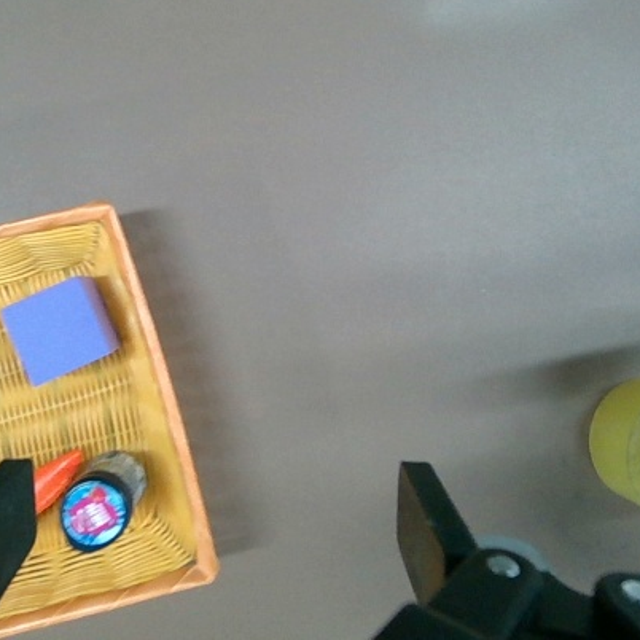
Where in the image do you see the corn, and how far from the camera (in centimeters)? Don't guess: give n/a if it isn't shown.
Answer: n/a
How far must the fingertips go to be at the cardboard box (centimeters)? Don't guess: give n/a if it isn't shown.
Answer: n/a
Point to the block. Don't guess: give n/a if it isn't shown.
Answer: 58,328
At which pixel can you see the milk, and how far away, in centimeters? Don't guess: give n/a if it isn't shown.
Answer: n/a
